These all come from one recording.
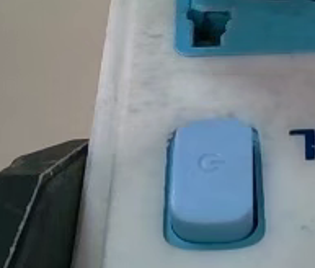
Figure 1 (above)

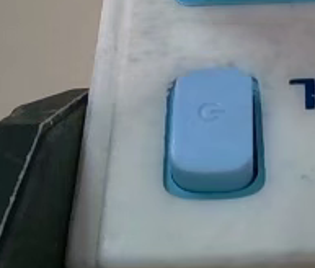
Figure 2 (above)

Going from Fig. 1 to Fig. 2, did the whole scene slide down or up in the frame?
up
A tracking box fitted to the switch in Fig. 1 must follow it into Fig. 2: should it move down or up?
up
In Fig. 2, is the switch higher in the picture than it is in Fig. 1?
yes
